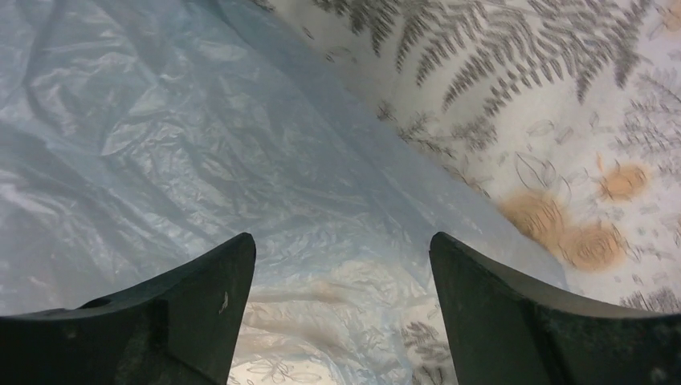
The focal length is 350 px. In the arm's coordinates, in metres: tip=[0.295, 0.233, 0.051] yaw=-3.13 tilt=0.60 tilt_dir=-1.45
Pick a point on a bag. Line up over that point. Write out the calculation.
Bag: pixel (200, 144)
Where the gripper would land: (349, 205)
Offset right in the image ≈ -0.081 m
Offset up in the image ≈ 0.034 m
Image right, in the arm's axes = (cos(yaw), sin(yaw)) = (cos(-3.13), sin(-3.13)) = (-1.000, -0.012)
Image up, in the arm's axes = (-sin(yaw), cos(yaw)) = (0.012, -1.000)
Move = offset right × image right + offset up × image up = -0.081 × (-1.000, -0.012) + 0.034 × (0.012, -1.000) = (0.081, -0.033) m
Goal = tip + move = (0.295, 0.233) + (0.081, -0.033) = (0.376, 0.200) m
Distance to move = √(0.081² + (-0.033)²) = 0.087 m
Already lined up (within 0.02 m)? 0.087 ≥ 0.02, so no
